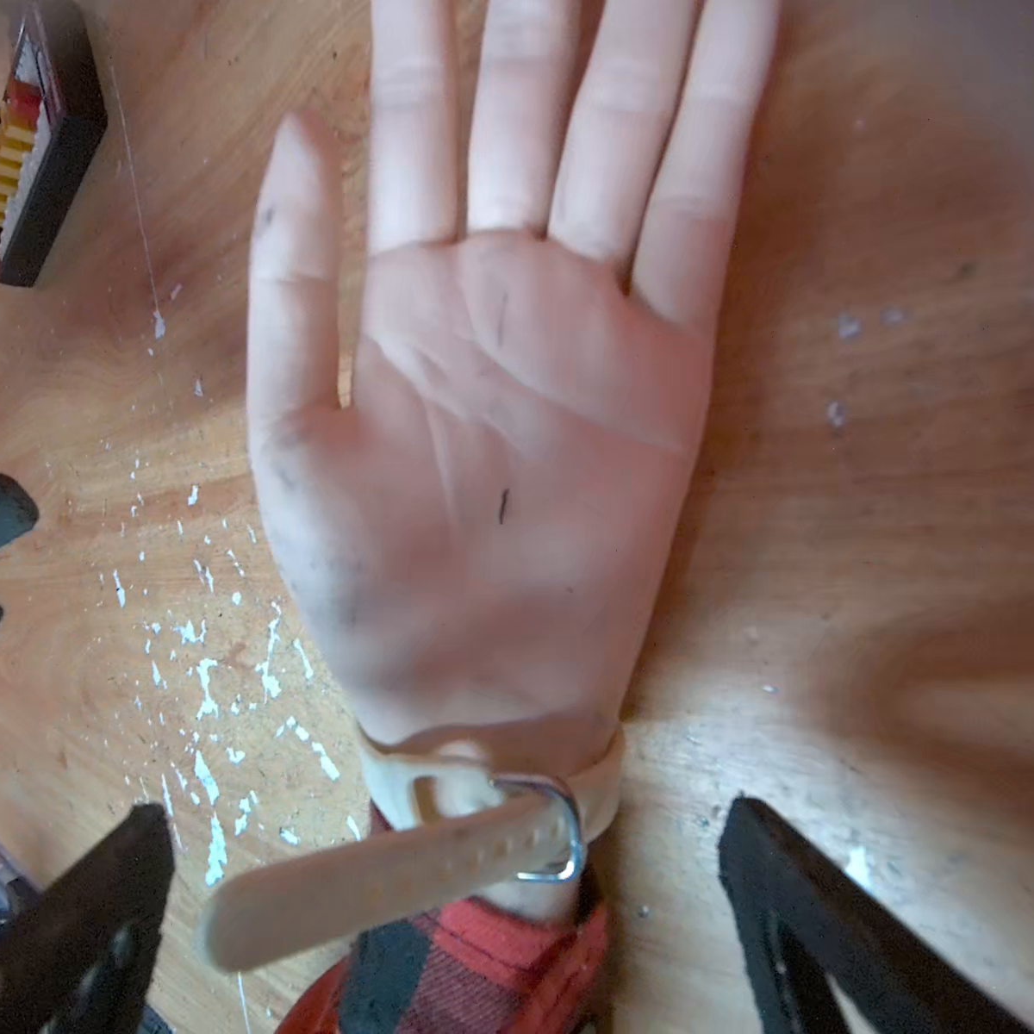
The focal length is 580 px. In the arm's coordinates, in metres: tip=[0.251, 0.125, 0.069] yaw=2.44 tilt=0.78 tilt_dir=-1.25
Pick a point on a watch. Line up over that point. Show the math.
Watch: pixel (445, 850)
Where the gripper would land: (452, 834)
Error right in the image ≈ 0.003 m
Error up in the image ≈ 0.001 m
Image right, in the arm's axes = (cos(yaw), sin(yaw)) = (cos(2.44), sin(2.44)) = (-0.764, 0.645)
Image up, in the arm's axes = (-sin(yaw), cos(yaw)) = (-0.645, -0.764)
Move = error right × image right + error up × image up = 0.003 × (-0.764, 0.645) + 0.001 × (-0.645, -0.764) = (-0.003, 0.001) m
Target = tip + move = (0.251, 0.125) + (-0.003, 0.001) = (0.248, 0.126) m
Length of the move = √((-0.003)² + 0.001²) = 0.003 m
Lined up to begin with (within 0.02 m)? 0.003 < 0.02, so yes
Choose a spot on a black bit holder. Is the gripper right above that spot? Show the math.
Black bit holder: pixel (42, 153)
Where the gripper would land: (452, 834)
Error right in the image ≈ -0.300 m
Error up in the image ≈ 0.197 m
Image right, in the arm's axes = (cos(yaw), sin(yaw)) = (cos(2.44), sin(2.44)) = (-0.764, 0.645)
Image up, in the arm's axes = (-sin(yaw), cos(yaw)) = (-0.645, -0.764)
Move = error right × image right + error up × image up = -0.300 × (-0.764, 0.645) + 0.197 × (-0.645, -0.764) = (0.102, -0.344) m
Target = tip + move = (0.251, 0.125) + (0.102, -0.344) = (0.353, -0.219) m
Length of the move = √(0.102² + (-0.344)²) = 0.359 m
Lined up (within 0.02 m)? 0.359 ≥ 0.02, so no
